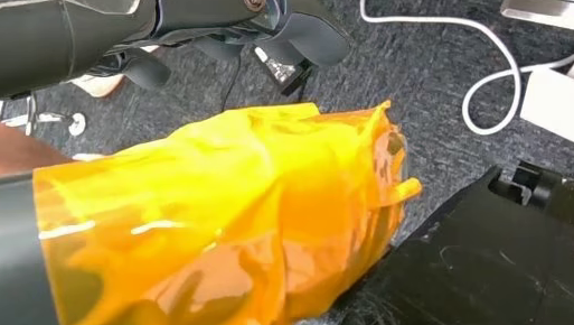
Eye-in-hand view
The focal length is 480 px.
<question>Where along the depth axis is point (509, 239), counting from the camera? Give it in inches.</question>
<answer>8 in</answer>
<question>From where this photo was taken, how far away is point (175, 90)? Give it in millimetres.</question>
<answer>914 mm</answer>
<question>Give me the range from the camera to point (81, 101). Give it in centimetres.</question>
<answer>101 cm</answer>
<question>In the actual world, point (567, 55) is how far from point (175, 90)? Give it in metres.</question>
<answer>0.62 m</answer>
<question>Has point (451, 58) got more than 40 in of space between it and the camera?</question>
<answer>No</answer>
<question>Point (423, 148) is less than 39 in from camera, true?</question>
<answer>Yes</answer>
